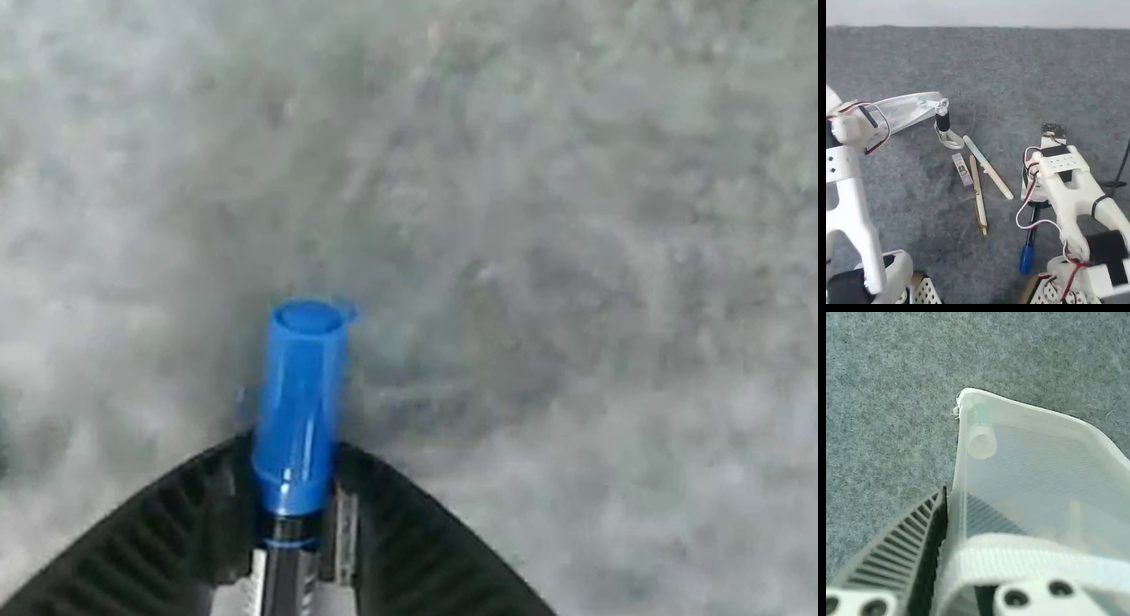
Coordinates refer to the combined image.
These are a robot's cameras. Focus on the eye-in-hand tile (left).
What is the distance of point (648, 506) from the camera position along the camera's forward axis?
5.06 inches

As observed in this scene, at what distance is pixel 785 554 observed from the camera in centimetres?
13.4

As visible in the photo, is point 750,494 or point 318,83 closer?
point 318,83

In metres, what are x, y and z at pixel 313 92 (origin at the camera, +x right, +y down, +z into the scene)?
(-0.011, -0.024, 0.099)

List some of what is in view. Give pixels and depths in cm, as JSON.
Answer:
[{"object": "marker", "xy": [300, 395], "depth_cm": 11.0}]

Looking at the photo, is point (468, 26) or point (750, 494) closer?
point (468, 26)

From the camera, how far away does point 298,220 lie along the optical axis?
4.16 inches

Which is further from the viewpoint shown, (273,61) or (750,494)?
(750,494)

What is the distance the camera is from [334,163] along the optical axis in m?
0.103

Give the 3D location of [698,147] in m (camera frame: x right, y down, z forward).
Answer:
(0.032, -0.018, 0.104)

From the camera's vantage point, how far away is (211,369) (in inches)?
4.51

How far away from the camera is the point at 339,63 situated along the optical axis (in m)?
0.097

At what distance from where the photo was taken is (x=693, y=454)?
0.124m

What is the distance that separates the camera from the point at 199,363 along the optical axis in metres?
0.114

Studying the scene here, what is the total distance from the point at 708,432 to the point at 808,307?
0.067 ft

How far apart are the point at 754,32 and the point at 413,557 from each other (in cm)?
6.8
